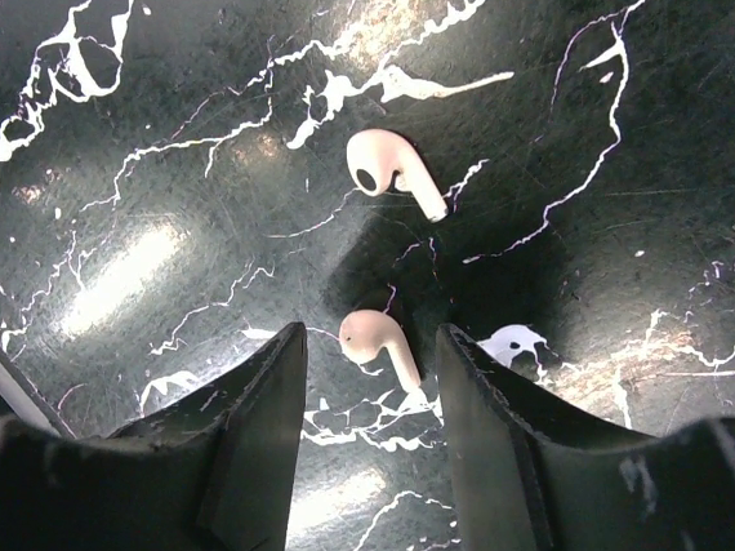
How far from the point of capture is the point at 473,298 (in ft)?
0.48

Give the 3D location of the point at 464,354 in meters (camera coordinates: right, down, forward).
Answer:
(0.021, 0.017, 0.111)

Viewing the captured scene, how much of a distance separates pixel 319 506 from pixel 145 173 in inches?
5.40

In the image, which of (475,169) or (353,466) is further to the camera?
(353,466)

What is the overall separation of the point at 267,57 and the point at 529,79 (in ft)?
0.23

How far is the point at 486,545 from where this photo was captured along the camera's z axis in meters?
0.08

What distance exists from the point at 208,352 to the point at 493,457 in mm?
135

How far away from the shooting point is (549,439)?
0.209 ft

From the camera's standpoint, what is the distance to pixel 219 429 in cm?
7.4

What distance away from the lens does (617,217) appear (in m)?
0.13

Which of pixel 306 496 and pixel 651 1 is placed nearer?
pixel 651 1

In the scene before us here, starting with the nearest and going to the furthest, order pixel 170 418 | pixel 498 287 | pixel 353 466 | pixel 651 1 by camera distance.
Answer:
pixel 170 418 → pixel 651 1 → pixel 498 287 → pixel 353 466

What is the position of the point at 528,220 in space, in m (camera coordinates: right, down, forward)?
(0.042, -0.015, 0.133)

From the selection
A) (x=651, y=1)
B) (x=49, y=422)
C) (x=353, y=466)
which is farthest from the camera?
(x=49, y=422)

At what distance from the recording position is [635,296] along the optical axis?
13.1 cm

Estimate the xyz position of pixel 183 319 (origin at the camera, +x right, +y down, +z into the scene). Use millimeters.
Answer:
(-67, 16, 184)

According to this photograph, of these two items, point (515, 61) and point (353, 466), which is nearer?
point (515, 61)

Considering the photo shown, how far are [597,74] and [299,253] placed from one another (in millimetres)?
95

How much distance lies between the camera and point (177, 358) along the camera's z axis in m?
0.19

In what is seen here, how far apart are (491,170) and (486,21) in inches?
1.42

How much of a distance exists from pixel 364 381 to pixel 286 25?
110 mm

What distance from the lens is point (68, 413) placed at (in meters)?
0.23

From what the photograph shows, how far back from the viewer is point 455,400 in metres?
0.11
